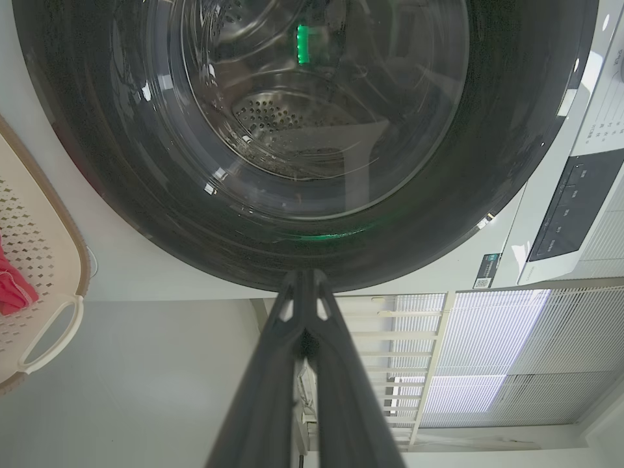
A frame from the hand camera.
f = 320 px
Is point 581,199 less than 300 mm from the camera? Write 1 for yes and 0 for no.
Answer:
0
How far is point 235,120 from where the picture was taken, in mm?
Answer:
387
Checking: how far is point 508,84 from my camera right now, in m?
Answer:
0.284
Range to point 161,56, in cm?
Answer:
31.7
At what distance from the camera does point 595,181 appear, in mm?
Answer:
459
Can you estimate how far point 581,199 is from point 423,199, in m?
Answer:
0.288
